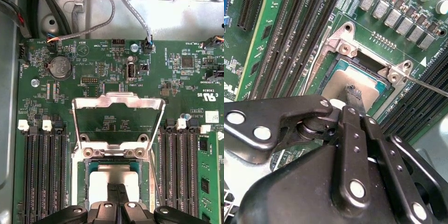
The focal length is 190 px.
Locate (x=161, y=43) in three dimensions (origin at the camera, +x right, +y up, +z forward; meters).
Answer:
(0.049, 0.067, 0.183)

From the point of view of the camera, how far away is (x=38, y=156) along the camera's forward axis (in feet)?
0.54

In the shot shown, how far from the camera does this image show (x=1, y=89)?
0.15 m

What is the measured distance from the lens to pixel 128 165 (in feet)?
0.54

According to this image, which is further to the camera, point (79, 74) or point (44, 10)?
point (44, 10)

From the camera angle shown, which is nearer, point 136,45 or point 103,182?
point 103,182

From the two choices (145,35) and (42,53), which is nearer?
(42,53)

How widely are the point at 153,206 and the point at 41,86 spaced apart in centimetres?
15.2

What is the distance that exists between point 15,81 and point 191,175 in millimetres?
185

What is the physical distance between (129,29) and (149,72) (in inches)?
2.20

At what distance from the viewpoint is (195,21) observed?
0.20m

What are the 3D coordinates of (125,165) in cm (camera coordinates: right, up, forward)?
(1.2, -4.8, 16.3)

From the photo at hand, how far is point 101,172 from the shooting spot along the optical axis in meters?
0.16

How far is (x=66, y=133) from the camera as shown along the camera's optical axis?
167 mm

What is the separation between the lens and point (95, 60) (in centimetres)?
17.8

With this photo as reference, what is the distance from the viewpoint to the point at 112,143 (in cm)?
17.1

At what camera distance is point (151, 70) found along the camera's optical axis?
18.0 centimetres

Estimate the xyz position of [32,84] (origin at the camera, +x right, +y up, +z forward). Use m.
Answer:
(-0.076, 0.026, 0.172)

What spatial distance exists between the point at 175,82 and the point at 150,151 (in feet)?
0.23

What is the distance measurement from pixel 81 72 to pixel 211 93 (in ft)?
0.42

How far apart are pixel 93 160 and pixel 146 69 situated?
96mm
